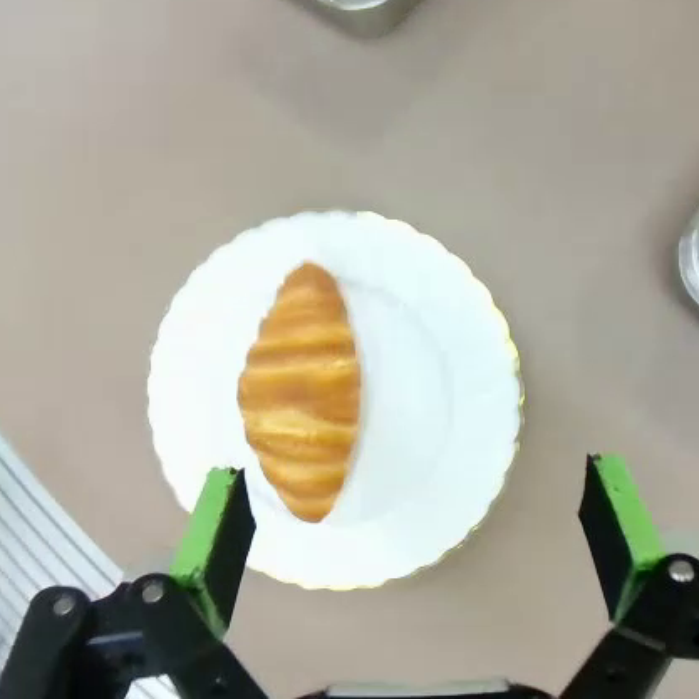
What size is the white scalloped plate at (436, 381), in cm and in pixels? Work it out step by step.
True span: about 22.3 cm
Edge pixels: (335, 212), (335, 589)
Span in pixels = 589 - 212 = 377 px
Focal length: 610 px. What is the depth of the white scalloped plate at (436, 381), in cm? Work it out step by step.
Depth = focal length * true span / span in pixels = 610 * 22.3 / 377 = 36.1 cm
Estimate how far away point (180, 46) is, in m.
0.380
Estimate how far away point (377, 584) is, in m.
0.332
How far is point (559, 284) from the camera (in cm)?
34.2
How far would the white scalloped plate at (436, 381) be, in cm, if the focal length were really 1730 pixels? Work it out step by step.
Depth = focal length * true span / span in pixels = 1730 * 22.3 / 377 = 102.3 cm
